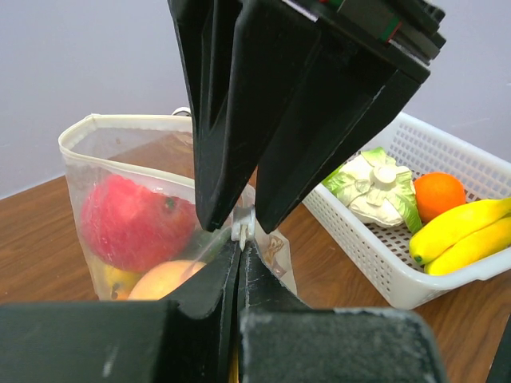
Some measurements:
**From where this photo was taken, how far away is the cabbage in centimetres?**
42.7 cm

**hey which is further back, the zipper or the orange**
the orange

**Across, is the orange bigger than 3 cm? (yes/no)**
yes

